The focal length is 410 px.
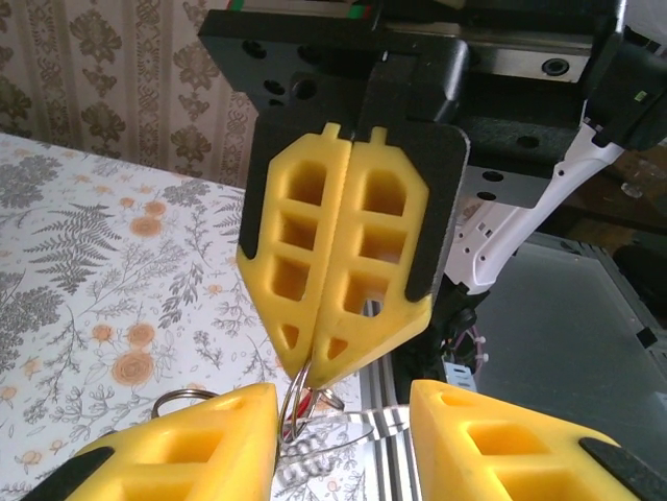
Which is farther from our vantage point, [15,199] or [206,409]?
[15,199]

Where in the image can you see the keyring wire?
(294, 402)

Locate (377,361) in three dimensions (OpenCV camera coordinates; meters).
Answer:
(0.053, 0.143, 0.525)

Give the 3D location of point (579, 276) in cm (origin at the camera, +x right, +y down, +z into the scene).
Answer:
(49.2, 5.0, 81.5)

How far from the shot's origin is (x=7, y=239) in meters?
0.484

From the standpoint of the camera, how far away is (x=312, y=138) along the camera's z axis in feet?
0.319

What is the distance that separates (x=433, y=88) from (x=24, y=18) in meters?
0.711

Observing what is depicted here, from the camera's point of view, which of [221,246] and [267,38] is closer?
[267,38]

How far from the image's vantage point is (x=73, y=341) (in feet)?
1.389

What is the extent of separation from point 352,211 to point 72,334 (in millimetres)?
450

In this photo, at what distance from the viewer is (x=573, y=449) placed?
0.061 m

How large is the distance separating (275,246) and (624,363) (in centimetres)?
77.3

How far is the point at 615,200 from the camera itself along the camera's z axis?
1.247m

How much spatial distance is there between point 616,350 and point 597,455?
0.775 m

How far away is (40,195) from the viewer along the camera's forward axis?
1.789ft

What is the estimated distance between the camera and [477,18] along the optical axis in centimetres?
9.6

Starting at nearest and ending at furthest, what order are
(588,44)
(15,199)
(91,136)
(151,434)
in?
(151,434), (588,44), (15,199), (91,136)

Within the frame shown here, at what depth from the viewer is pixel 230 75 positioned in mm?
122
